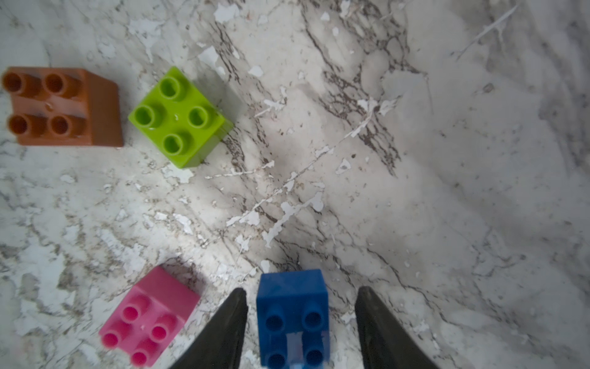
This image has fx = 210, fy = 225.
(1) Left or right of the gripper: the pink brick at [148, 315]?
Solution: left
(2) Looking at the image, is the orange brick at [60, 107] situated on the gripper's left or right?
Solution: left
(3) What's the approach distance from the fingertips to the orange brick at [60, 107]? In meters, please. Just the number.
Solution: 0.035
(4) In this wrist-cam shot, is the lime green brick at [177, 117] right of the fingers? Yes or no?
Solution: No
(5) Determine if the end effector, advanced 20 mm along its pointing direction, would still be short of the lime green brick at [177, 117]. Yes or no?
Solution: Yes
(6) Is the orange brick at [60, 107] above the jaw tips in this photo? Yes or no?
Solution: Yes
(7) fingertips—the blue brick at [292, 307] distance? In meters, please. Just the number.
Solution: 0.007
